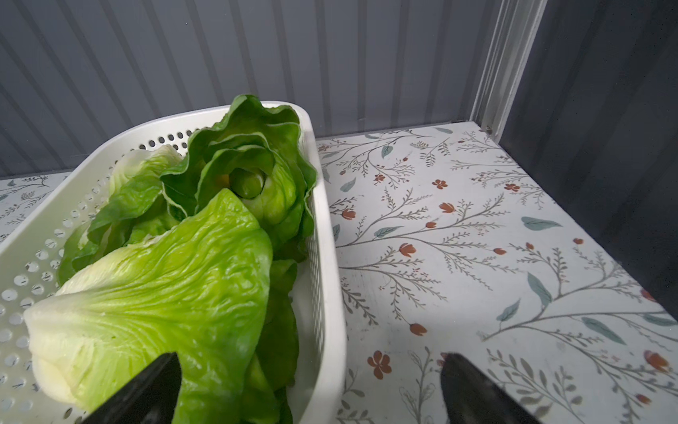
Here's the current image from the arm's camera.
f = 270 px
depth of the point at (427,98): 445 mm
camera range to the point at (562,295): 225 mm
the point at (562,295) to the point at (207,21) straight line: 479 mm
more distant of the point at (520,379) / the point at (323,269): the point at (520,379)
depth of the point at (536,416): 170 mm
the point at (207,21) z-depth: 350 mm
